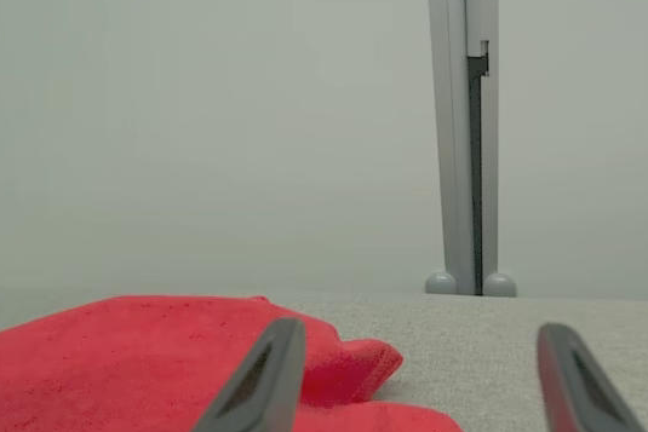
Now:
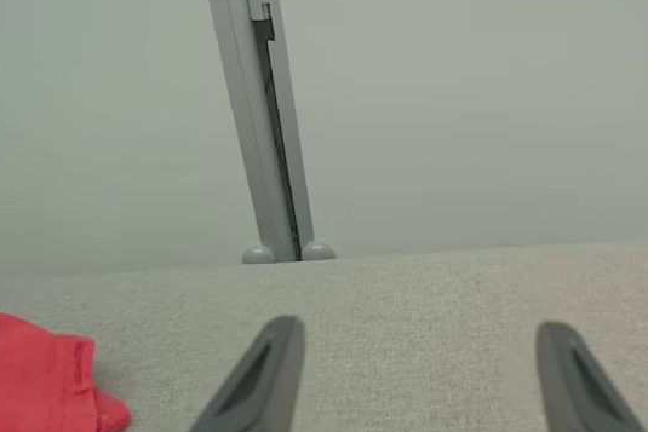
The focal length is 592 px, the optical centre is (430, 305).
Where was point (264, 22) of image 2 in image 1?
[480, 59]
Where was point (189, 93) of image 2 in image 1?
[399, 125]
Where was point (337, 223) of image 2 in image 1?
[529, 263]
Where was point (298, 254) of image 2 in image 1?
[479, 284]
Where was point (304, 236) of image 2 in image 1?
[488, 267]
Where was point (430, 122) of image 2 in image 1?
[634, 164]
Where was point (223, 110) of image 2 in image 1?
[428, 143]
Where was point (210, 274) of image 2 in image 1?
[431, 305]
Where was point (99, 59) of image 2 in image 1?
[323, 91]
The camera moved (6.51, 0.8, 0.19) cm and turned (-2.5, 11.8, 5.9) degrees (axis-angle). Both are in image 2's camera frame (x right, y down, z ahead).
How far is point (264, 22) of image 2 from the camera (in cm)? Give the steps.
In image 1: (480, 59)
Lens distortion: small
Without the rotation = (480, 59) rotated by (2.5, -11.8, -5.9) degrees = (330, 28)
Disparity in x = 330 - 264 = 66 px
Pixels from centre = 330 - 430 = -100 px
Depth = (focal length × move right - pixels from centre × move ahead) / disparity = (592 × 6.51 - (-100) × 0.19) / 66 = (3853.92 - (-19)) / 66 = 3872.92 / 66 = 58.7 cm
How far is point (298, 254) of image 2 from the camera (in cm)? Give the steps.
In image 1: (479, 284)
Lens distortion: small
Without the rotation = (479, 284) rotated by (2.5, -11.8, -5.9) degrees = (353, 259)
Disparity in x = 353 - 298 = 55 px
Pixels from centre = 353 - 430 = -77 px
Depth = (focal length × move right - pixels from centre × move ahead) / disparity = (592 × 6.51 - (-77) × 0.19) / 55 = (3853.92 - (-14.63)) / 55 = 3868.55 / 55 = 70.3 cm
